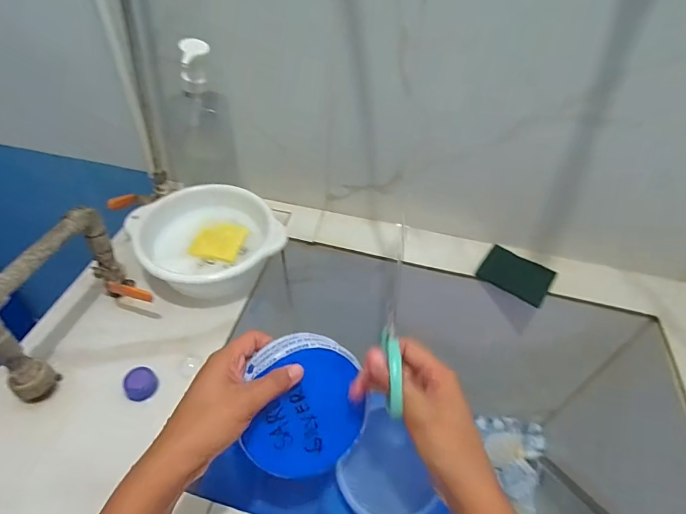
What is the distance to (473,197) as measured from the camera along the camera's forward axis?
702 millimetres

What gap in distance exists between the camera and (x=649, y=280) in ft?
2.41

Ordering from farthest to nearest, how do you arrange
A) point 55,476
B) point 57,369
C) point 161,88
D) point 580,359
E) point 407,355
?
point 580,359, point 161,88, point 55,476, point 57,369, point 407,355

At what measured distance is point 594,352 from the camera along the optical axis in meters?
0.76

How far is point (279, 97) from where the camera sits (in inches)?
26.03

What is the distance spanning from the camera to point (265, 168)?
0.73m

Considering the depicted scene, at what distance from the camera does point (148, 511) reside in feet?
0.91

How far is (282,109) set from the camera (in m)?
0.67

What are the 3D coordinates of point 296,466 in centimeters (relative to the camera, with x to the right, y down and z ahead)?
(-4.1, 18.2, 37.2)

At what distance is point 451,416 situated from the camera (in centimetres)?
29.8

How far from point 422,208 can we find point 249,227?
0.952 ft

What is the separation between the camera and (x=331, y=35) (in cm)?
59.7

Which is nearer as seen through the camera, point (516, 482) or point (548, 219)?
point (548, 219)

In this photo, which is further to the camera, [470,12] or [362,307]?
[362,307]

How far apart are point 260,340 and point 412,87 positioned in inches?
17.03

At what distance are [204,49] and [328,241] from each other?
1.138 feet

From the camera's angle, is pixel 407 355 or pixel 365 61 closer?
pixel 407 355

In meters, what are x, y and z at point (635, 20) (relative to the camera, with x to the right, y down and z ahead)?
(0.324, -0.264, 0.509)

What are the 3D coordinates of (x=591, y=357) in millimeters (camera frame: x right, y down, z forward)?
(419, 171, 766)

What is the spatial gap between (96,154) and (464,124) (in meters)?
1.13

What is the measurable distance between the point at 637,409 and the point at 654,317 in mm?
138

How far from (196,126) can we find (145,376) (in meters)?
0.39

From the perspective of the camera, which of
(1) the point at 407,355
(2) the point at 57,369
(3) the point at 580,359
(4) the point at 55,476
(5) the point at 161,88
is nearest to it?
(1) the point at 407,355
